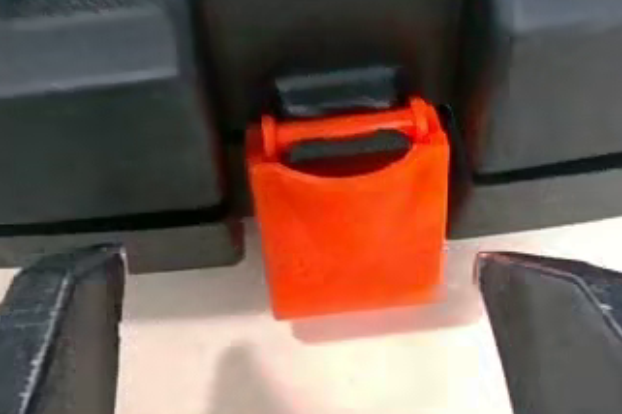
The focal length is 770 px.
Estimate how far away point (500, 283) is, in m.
0.107
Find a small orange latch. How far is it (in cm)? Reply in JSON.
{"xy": [353, 225], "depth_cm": 10.4}
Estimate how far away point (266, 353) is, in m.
0.136
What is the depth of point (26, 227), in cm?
11.0
